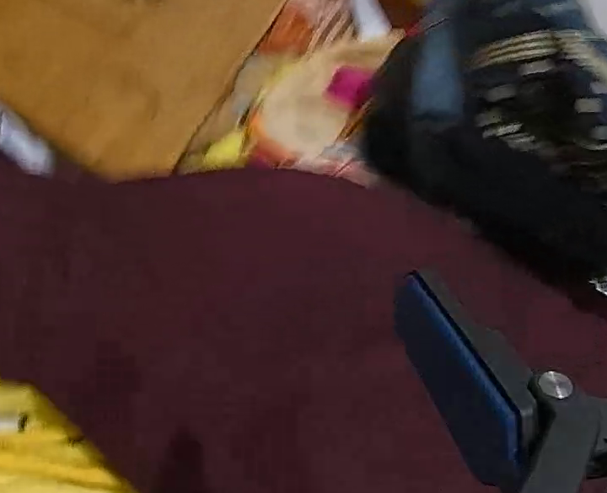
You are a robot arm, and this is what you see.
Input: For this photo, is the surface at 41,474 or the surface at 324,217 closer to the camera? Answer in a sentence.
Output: Of the surface at 41,474 and the surface at 324,217, the one in front from the camera's view is the surface at 41,474.
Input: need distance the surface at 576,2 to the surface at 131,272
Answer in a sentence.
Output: In the real scene, the surface at 576,2 and the surface at 131,272 are separated by 0.333 metres, point to point.
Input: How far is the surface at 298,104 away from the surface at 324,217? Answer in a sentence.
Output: The 3D distance between the surface at 298,104 and the surface at 324,217 comes to 0.226 metres.
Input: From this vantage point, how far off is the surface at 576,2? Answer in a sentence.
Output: The distance between the lens and the surface at 576,2 is 0.296 metres.
